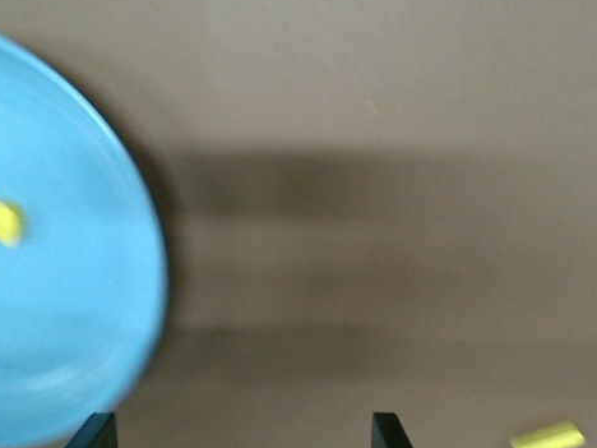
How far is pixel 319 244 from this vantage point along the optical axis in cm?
23.1

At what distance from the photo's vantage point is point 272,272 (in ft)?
0.768

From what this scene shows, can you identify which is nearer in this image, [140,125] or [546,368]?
[140,125]

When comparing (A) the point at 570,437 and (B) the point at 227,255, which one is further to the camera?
(A) the point at 570,437

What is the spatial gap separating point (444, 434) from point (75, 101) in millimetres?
238

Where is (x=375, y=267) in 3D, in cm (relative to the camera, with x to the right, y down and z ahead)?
(3.6, 2.1, 23.4)

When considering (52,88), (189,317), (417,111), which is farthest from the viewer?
(189,317)

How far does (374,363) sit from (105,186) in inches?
6.04

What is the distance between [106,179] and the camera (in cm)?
21.0

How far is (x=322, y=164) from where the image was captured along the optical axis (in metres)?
0.221

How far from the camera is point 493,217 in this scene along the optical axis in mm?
228

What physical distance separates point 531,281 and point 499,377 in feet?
0.173

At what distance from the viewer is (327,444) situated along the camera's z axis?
0.855ft

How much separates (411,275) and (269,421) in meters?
0.107

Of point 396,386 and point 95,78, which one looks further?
point 396,386

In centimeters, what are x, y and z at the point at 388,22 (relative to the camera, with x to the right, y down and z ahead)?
(3.6, -8.2, 20.6)

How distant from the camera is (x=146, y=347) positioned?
21.7 centimetres

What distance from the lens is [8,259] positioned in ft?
0.738

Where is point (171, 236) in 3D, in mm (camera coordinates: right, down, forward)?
(-59, 6, 229)

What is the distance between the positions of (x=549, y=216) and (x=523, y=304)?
44 millimetres

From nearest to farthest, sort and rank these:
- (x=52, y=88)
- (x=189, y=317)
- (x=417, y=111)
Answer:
(x=52, y=88) < (x=417, y=111) < (x=189, y=317)

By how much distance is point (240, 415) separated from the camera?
0.255 metres
